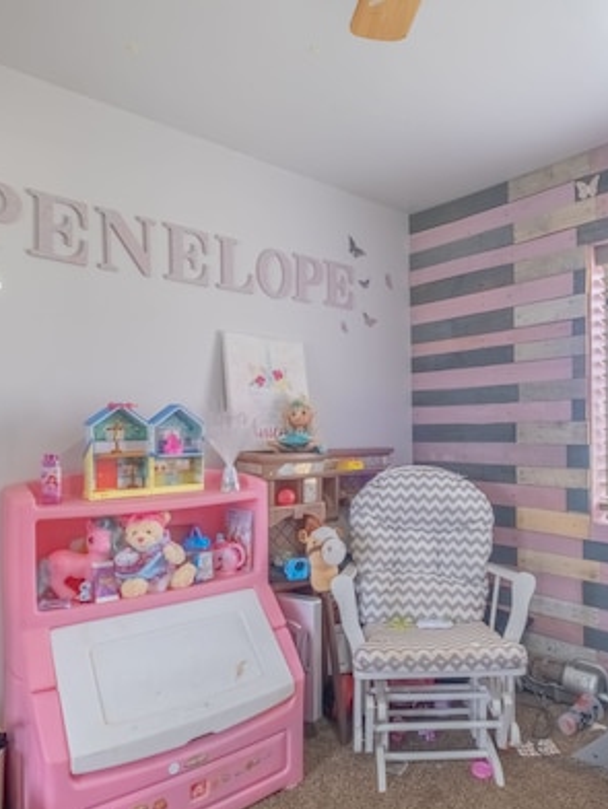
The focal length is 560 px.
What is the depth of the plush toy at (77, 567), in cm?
187.4
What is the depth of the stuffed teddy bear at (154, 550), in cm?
196.1
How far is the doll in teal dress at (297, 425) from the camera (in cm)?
258.4
